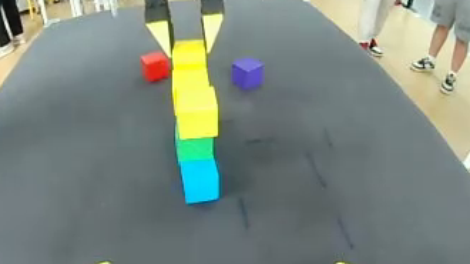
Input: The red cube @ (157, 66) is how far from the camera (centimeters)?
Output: 39.5 cm
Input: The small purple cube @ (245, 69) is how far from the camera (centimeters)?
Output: 37.6 cm
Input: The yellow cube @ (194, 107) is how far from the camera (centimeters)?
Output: 21.7 cm
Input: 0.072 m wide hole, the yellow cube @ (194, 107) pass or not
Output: Yes
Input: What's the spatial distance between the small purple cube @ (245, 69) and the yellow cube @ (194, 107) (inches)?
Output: 7.2 in
